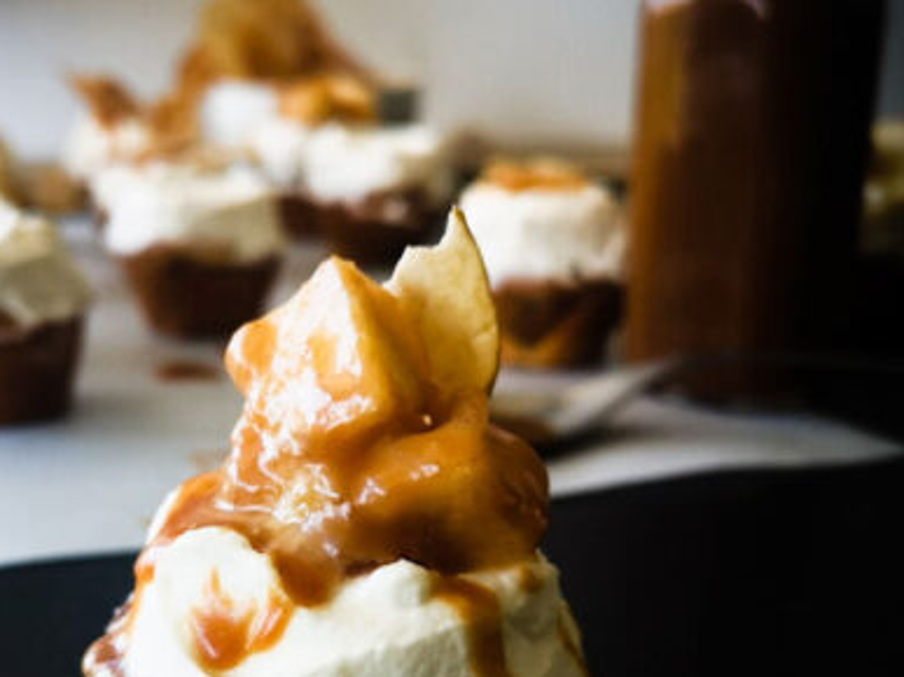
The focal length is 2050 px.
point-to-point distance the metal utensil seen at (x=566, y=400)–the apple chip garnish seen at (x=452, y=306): 27 centimeters
